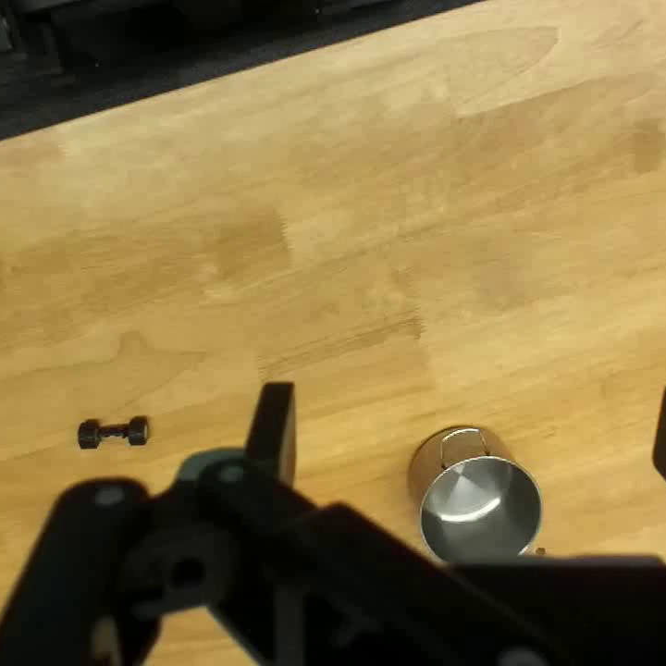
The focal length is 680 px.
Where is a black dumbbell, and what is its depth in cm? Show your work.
Location: (113, 432)
Edge pixels: (77, 435), (148, 430)
Size in pixels = √((148 − 77)² + (435 − 430)²) = 71 px
True size ≈ 5.5 cm
Depth = focal length × true size / size in pixels = 680 × 5.5 / 71 = 52.7 cm
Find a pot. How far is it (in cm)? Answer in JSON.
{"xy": [481, 510], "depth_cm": 57.1}
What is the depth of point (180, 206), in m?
0.492
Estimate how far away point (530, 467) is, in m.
0.574
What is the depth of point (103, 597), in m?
0.086
